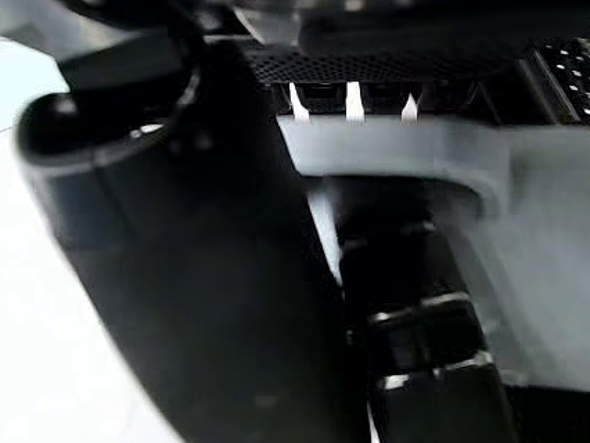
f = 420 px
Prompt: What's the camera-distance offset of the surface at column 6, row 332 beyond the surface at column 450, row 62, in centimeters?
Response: approx. 50.2 centimeters

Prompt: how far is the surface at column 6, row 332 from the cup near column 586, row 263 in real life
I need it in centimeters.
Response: approx. 64.8 centimeters

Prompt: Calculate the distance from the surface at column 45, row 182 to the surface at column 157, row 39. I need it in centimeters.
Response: approx. 2.0 centimeters

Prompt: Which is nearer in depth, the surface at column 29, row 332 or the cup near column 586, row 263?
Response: the cup near column 586, row 263

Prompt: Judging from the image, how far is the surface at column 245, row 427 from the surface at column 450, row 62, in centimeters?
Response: approx. 6.6 centimeters

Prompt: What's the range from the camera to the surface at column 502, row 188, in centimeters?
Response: approx. 7.5 centimeters

